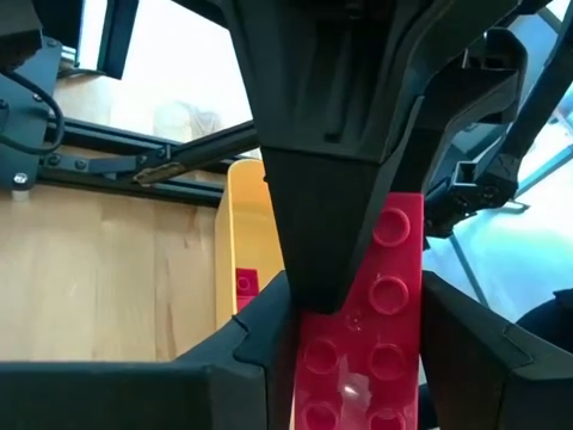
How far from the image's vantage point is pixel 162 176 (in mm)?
402

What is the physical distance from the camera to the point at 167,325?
0.358 metres

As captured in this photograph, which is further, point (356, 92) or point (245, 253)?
point (245, 253)

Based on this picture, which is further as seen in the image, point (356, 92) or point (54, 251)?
point (54, 251)

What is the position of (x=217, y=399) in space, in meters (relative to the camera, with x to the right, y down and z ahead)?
(-0.007, 0.020, 0.042)

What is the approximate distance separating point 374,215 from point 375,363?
40 millimetres

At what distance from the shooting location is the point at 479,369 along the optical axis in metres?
0.062

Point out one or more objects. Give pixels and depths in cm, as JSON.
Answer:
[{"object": "red block", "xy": [334, 366], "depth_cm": 9.4}]

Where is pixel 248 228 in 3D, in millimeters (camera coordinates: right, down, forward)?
(-44, 16, 468)

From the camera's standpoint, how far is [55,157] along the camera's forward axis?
374mm

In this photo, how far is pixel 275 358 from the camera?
66 millimetres

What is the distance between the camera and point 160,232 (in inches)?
16.25

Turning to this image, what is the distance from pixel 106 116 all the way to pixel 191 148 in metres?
0.141

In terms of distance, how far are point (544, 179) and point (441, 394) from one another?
3410 mm

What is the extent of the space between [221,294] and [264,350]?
31.9 centimetres

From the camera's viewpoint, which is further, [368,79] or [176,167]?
[176,167]

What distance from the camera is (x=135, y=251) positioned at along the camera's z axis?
15.24 inches

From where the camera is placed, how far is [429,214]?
2.055 feet
